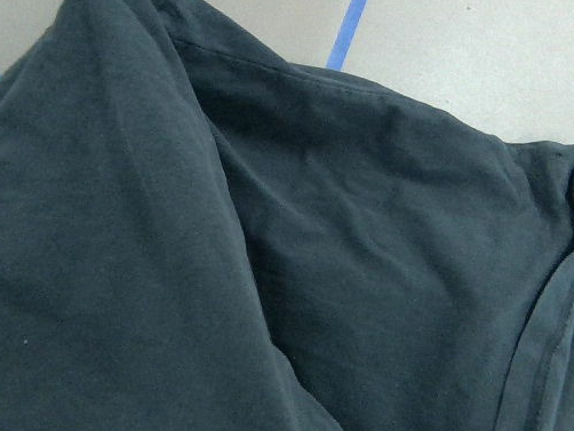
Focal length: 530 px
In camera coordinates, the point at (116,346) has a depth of 21.5 cm.
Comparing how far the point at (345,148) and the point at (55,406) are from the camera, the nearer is the point at (55,406).
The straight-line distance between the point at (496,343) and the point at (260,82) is 19.6 cm.
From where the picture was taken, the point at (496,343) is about 29.2 cm away.
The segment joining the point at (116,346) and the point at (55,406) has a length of 3.3 cm.
